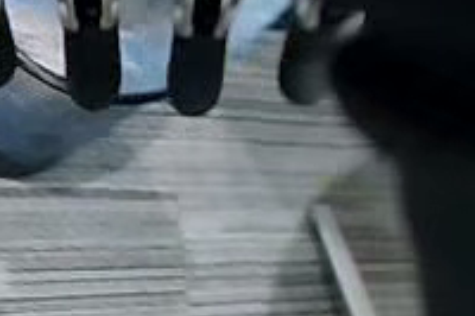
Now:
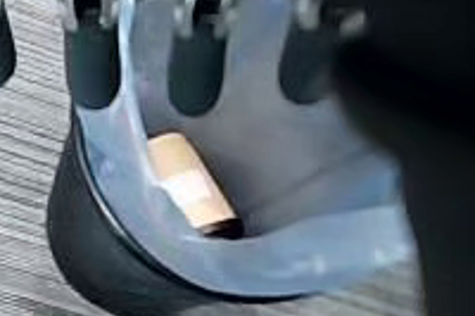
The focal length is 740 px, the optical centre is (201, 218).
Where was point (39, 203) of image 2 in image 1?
out of view
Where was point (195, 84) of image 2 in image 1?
on the gripper
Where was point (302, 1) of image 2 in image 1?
on the gripper
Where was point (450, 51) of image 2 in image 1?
on the gripper
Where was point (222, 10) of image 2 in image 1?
on the gripper
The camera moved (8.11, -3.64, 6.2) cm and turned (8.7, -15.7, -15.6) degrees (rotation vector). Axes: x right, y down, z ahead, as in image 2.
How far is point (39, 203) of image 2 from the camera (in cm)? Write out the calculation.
Match in image 1: out of view, so can't triangulate
Estimated depth ≈ 62.1 cm
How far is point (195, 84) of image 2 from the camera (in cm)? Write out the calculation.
Match in image 1: it moves with the camera, so can't triangulate
Estimated depth ≈ 19.3 cm
